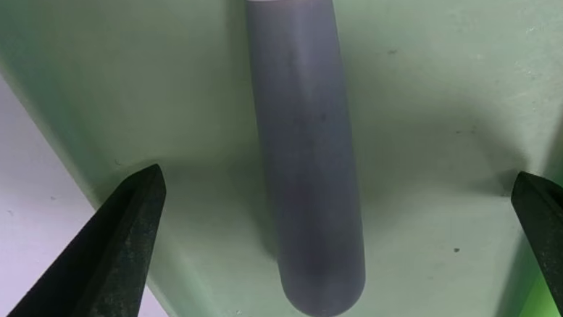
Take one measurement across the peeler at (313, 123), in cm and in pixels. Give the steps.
Physical span: about 2.1 cm
Opposite edges: (258, 129), (350, 120)
Span in pixels = sqrt((350 - 258)^2 + (129 - 120)^2) = 92 px
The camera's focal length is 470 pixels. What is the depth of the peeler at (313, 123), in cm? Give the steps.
Depth = focal length * physical span / span in pixels = 470 * 2.1 / 92 = 10.7 cm
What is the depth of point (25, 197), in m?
0.139
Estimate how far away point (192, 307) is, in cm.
15.5
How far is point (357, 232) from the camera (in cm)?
12.1
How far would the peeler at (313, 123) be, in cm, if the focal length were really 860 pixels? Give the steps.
Depth = focal length * physical span / span in pixels = 860 * 2.1 / 92 = 19.6 cm
